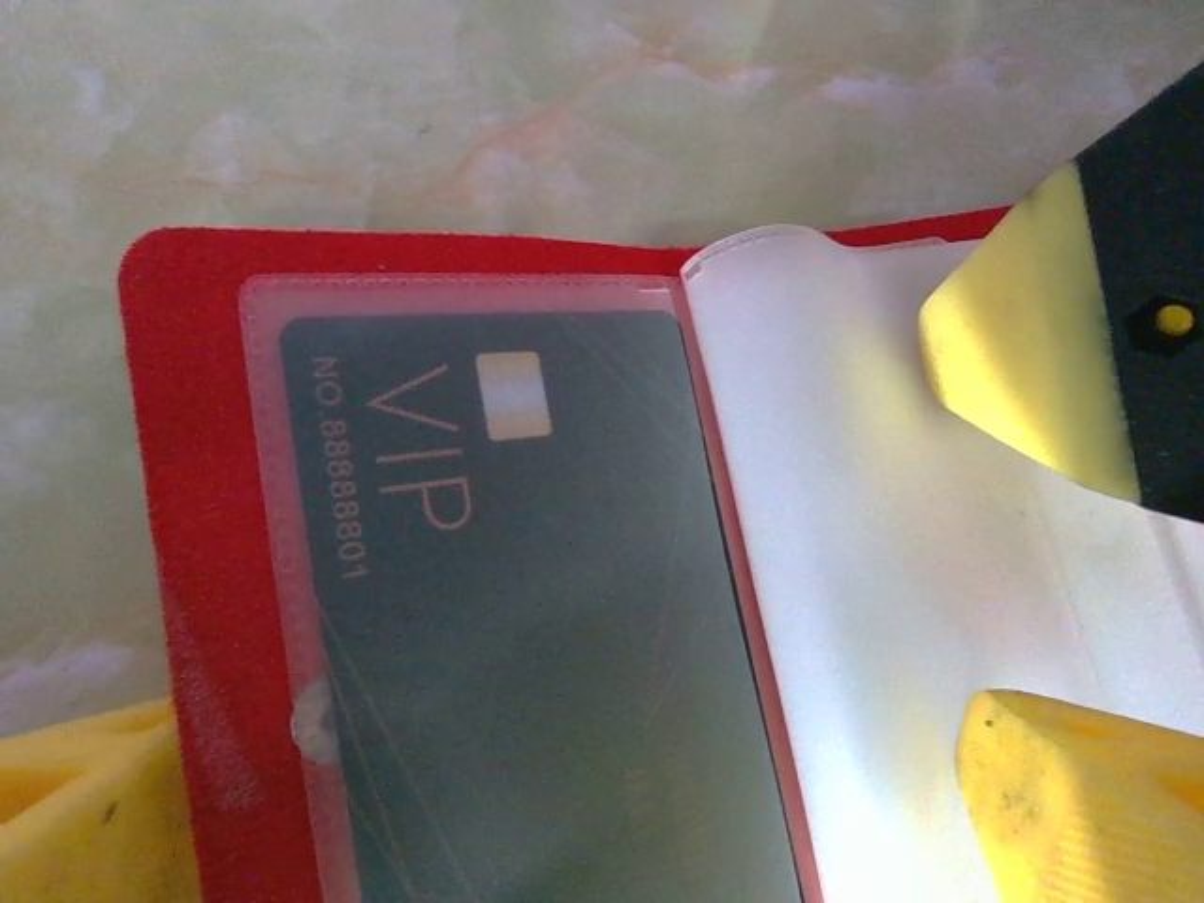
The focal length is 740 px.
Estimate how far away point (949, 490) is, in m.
0.109
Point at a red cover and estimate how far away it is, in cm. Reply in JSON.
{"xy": [181, 273], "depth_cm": 8.2}
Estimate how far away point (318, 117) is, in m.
0.113
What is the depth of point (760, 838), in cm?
9.5
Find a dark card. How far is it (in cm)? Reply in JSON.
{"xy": [550, 719], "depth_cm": 8.7}
